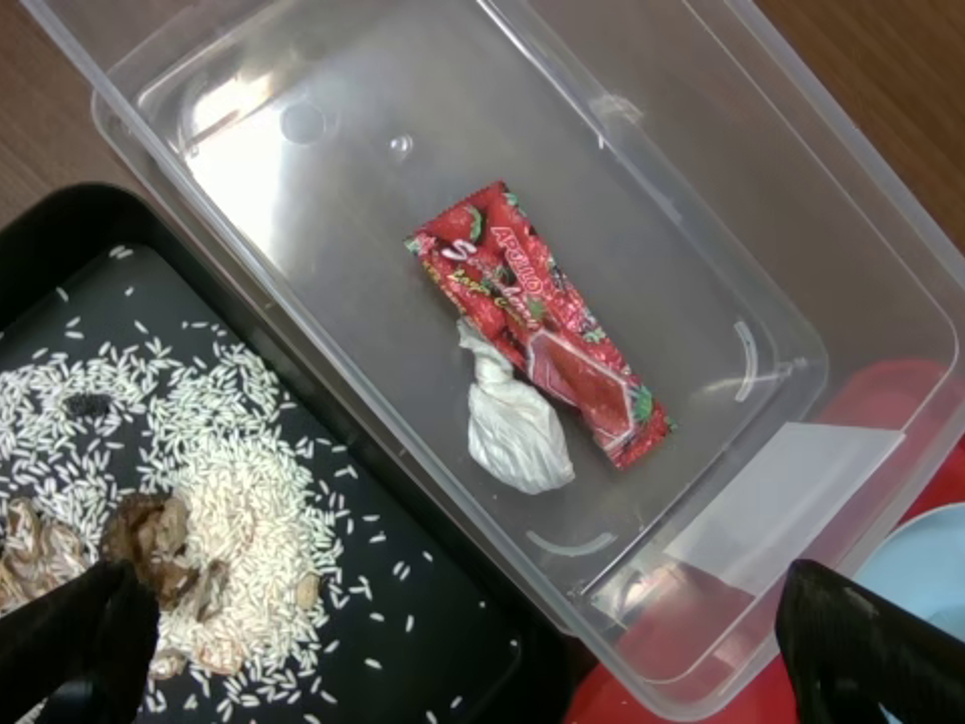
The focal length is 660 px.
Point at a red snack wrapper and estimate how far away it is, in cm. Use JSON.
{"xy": [481, 250], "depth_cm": 28.2}
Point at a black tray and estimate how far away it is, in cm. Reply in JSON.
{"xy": [481, 652], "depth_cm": 27.9}
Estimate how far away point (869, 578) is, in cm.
31.2
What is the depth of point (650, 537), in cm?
29.6
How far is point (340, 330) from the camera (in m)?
0.284
